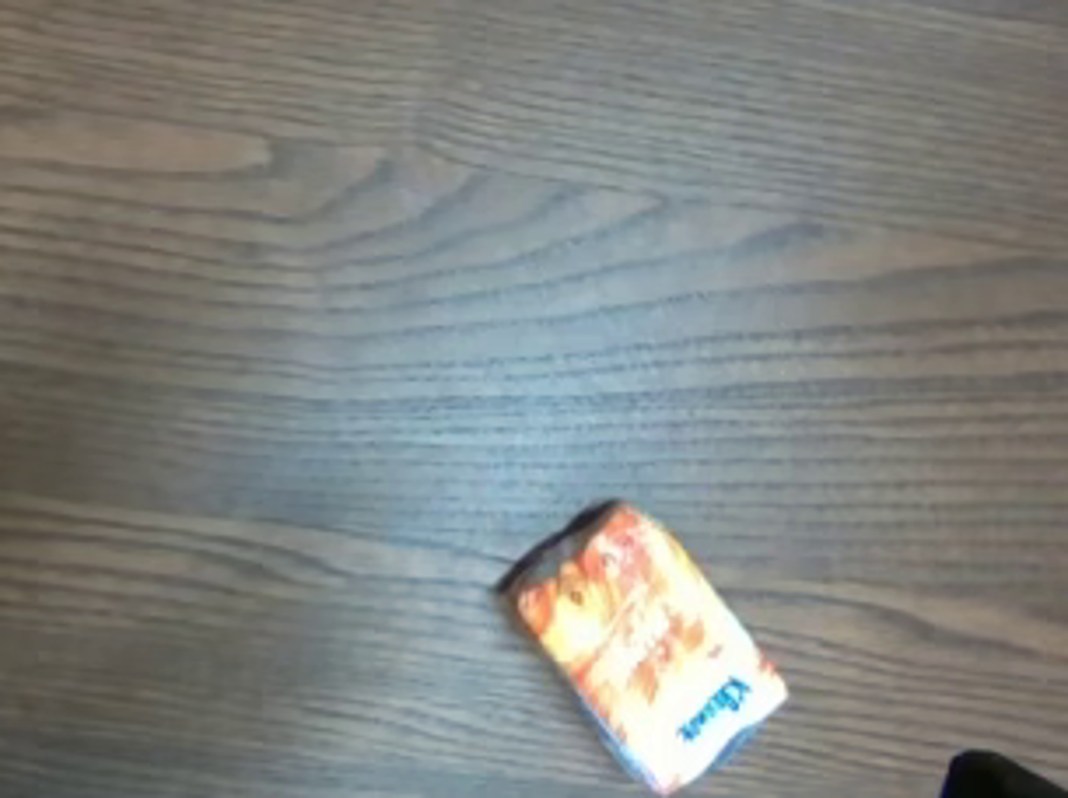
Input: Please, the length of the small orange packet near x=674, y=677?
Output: 8.2 cm.
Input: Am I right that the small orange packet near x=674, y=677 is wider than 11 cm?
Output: Nope.
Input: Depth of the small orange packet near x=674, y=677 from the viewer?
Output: 33.8 cm.
